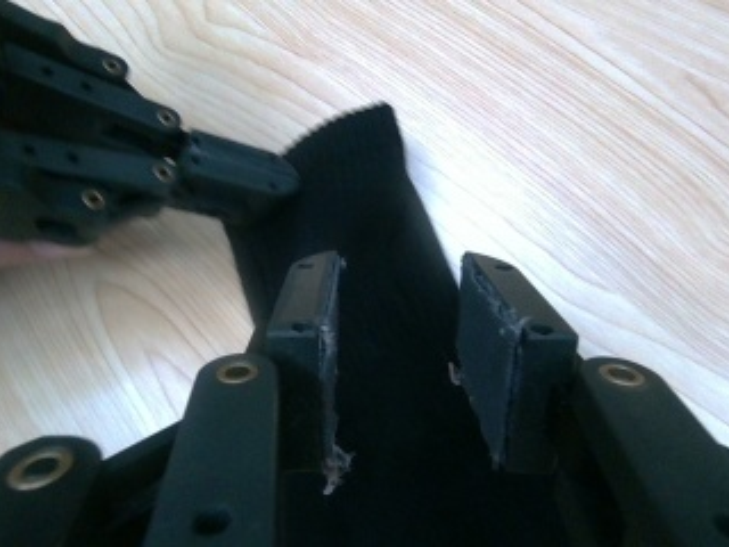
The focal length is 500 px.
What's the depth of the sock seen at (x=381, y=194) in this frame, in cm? Roughly 18 centimeters from the viewpoint.
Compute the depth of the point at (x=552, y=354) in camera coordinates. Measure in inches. It's 3 inches away.
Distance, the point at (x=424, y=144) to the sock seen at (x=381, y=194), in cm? Approximately 4 centimeters.
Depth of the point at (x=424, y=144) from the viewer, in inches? About 8 inches from the camera.
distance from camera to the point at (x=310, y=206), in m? Looks like 0.18 meters.
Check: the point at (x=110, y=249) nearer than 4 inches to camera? No
